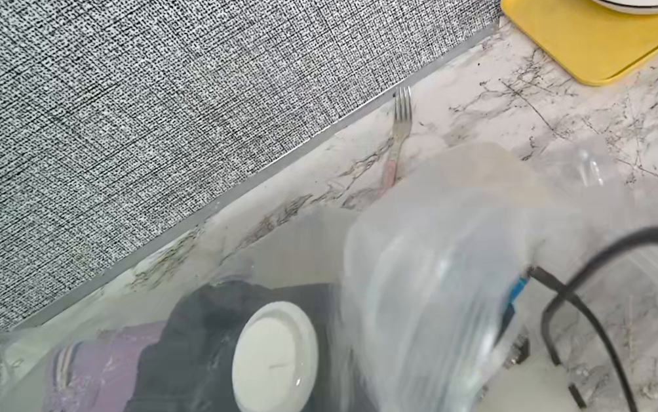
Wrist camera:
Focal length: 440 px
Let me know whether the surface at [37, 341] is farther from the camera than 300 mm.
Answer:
Yes
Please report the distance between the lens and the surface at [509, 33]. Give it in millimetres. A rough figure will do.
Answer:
530
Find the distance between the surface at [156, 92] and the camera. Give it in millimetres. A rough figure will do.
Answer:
541
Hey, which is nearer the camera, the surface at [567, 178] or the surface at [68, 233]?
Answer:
surface at [567, 178]
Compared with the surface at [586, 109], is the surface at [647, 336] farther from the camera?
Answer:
No
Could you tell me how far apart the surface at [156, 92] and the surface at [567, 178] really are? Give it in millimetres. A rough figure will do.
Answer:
466
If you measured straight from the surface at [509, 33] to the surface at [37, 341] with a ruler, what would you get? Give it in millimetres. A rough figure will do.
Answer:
696
